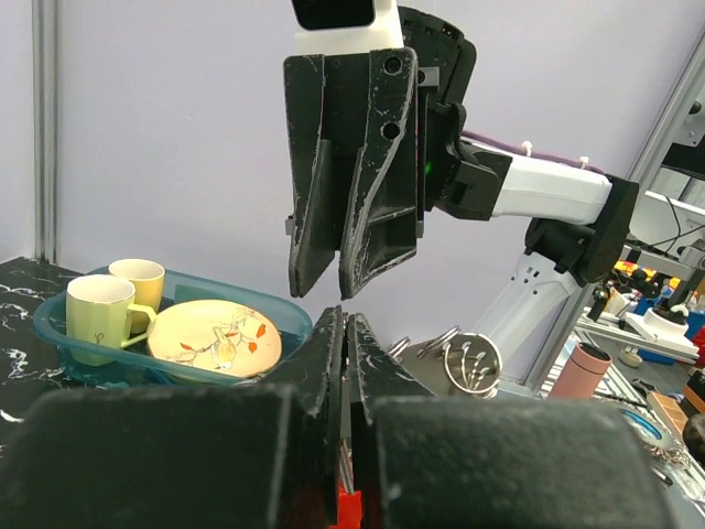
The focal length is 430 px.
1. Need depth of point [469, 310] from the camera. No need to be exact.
Its depth is about 0.86 m.
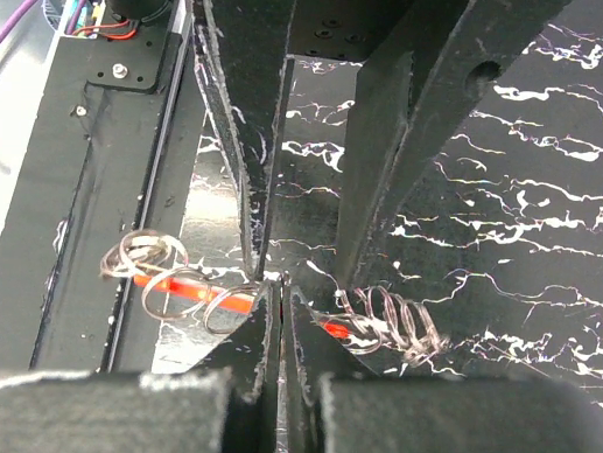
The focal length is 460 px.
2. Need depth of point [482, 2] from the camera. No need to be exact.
Its depth is about 0.09 m.
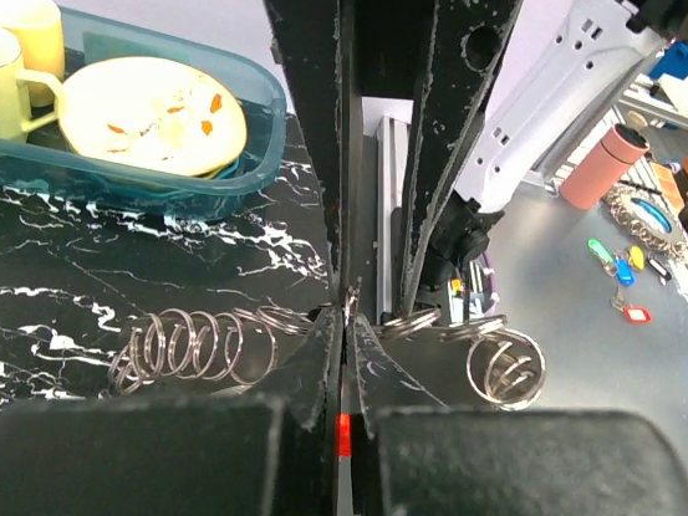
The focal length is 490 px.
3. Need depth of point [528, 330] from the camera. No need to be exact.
Its depth is about 0.59 m.
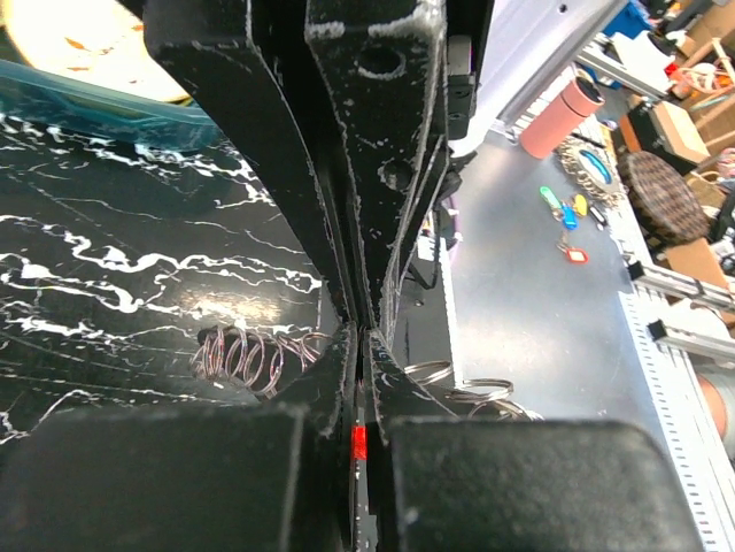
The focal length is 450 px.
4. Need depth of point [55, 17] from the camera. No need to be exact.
Its depth is about 0.45 m.
